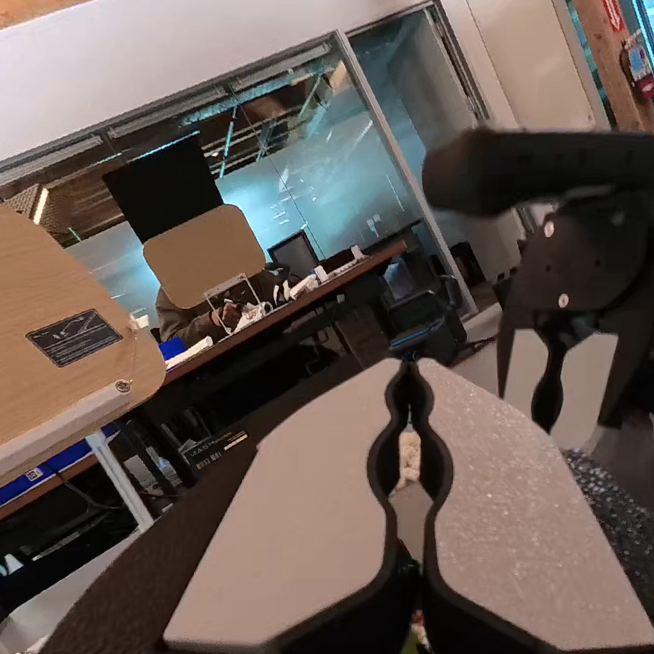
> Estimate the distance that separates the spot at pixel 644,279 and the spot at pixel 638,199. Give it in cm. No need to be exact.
Roughly 4 cm
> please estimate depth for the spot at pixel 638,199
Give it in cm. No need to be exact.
Roughly 22 cm
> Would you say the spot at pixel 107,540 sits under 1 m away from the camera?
Nope
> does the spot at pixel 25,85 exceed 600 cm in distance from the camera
Nope
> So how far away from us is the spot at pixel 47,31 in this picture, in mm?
Roughly 3878 mm
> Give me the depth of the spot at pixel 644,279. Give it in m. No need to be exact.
Roughly 0.21 m
